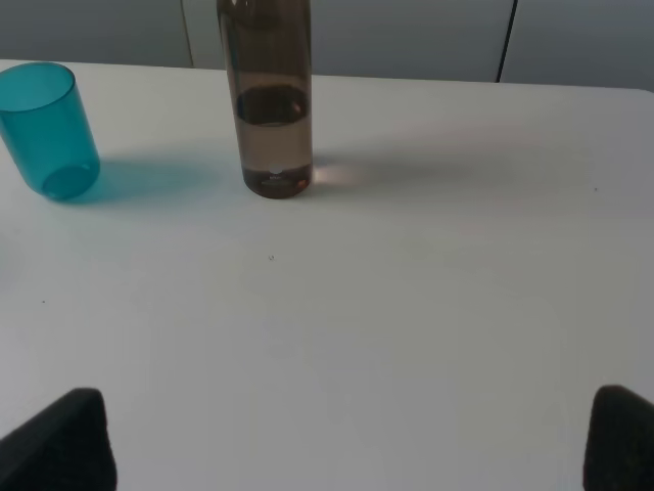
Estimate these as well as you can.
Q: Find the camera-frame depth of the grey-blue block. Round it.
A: I'd need a view that shows the grey-blue block, and this one doesn't.
